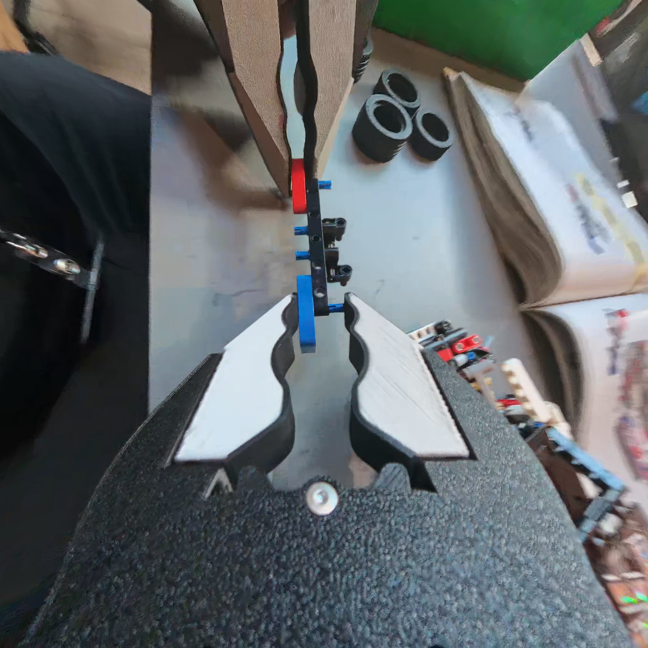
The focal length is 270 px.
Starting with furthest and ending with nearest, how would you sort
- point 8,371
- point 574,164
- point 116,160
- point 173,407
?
point 574,164
point 116,160
point 8,371
point 173,407

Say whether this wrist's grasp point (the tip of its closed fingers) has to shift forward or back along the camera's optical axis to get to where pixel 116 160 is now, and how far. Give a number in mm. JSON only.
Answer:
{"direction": "forward", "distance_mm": 100}

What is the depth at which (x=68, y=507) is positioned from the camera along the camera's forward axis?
0.172 m

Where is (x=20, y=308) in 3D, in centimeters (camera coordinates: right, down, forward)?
(-16.6, -0.8, 14.9)

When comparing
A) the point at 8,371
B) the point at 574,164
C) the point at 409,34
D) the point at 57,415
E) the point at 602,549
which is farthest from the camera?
the point at 574,164

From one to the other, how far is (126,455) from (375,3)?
21.1 cm

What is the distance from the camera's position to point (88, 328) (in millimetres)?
198

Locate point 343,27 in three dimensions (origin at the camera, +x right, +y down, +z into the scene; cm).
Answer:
(1.0, -14.5, 13.3)

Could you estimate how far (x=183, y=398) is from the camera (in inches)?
3.01

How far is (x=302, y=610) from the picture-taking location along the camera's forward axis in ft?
0.128

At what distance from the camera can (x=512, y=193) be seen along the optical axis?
0.238 metres

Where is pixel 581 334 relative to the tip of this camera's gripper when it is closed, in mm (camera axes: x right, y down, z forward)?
(197, 22, 55)

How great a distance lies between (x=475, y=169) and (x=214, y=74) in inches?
9.28

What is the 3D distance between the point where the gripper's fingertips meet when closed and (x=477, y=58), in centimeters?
37.9

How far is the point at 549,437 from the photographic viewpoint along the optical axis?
0.492ft

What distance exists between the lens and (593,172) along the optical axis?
0.315 m

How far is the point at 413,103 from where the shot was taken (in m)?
0.238

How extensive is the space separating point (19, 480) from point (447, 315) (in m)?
0.301

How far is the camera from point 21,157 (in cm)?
18.6

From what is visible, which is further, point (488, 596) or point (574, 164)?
point (574, 164)

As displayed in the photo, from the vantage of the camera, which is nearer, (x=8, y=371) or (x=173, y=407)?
(x=173, y=407)

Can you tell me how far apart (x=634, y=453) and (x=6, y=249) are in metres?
0.481

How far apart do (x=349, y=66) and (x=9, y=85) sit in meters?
0.291

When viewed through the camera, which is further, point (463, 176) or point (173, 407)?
point (463, 176)

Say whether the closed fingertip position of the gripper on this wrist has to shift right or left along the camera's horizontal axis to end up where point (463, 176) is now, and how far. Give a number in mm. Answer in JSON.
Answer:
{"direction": "right", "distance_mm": 134}

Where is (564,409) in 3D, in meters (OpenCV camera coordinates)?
(0.203, 0.073, 0.230)

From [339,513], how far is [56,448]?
0.223 metres
